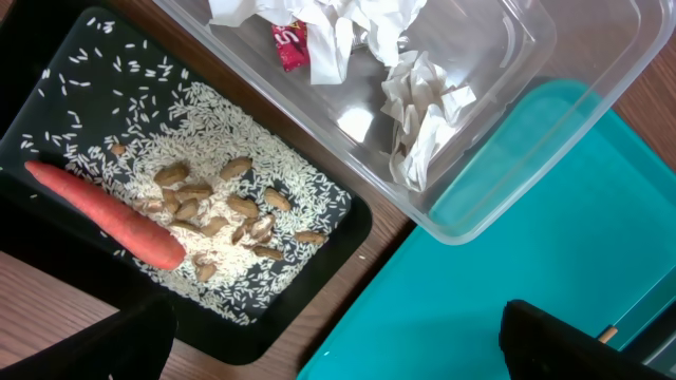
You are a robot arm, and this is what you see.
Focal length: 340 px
Before the grasp: does the small orange carrot at x=106, y=215 fit within a 5 cm grip aperture? Yes or no?
Answer: yes
how far the small orange carrot at x=106, y=215 from the shallow black rectangular tray at x=63, y=106
Answer: 8.6 cm
Give me the width of the red wrapper at x=293, y=44, please.
Answer: 2.0 cm
If I'm looking through this camera, how far away is the shallow black rectangular tray at x=63, y=106?
Answer: 25.2 cm
Estimate how far from the lens the small orange carrot at x=106, y=215 is.
Answer: 26.2 cm
